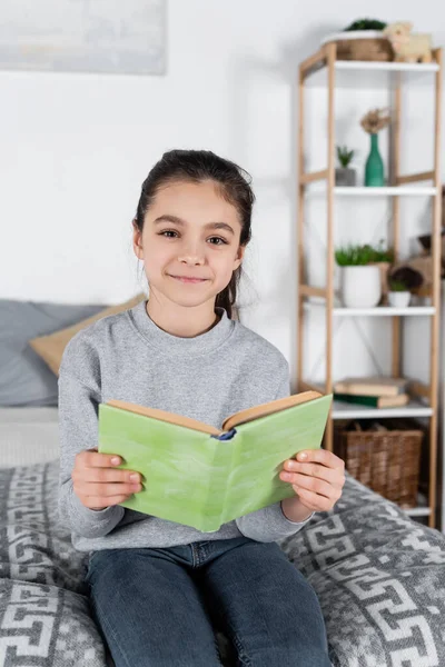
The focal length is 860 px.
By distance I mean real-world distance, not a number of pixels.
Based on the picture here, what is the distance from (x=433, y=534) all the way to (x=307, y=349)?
1512 mm

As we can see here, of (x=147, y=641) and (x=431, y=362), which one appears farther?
(x=431, y=362)

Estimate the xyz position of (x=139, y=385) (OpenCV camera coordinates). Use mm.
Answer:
(-126, 79, 1310)

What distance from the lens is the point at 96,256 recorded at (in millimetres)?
2885

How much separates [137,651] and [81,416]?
0.36 m

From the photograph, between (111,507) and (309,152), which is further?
(309,152)

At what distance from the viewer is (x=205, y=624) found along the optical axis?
1.11 m

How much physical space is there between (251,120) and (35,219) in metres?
0.80

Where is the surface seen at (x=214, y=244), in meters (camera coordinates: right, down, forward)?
(-0.01, -0.14, 1.34)

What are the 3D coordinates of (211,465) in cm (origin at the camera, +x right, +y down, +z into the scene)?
(-1, 16, 102)

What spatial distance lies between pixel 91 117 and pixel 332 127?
81 cm

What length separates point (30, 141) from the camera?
282 centimetres

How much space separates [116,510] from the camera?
1.24 m

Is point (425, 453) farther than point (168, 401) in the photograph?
Yes

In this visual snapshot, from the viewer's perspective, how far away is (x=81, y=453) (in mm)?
1117

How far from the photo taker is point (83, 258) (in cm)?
288

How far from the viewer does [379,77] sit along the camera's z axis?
2.86 m

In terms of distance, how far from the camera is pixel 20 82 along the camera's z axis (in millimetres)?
2787

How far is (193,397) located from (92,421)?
16cm

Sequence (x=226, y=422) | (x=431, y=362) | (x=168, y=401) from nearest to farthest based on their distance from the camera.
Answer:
(x=226, y=422) → (x=168, y=401) → (x=431, y=362)

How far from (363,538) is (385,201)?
173cm

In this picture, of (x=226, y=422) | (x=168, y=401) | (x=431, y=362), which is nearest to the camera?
(x=226, y=422)

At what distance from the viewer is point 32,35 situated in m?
2.76
